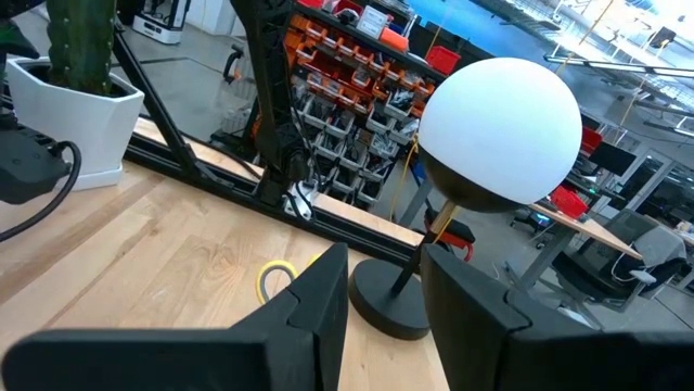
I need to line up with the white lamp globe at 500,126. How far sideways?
right 16.2 cm
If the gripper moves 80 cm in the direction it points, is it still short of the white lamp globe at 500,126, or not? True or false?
false
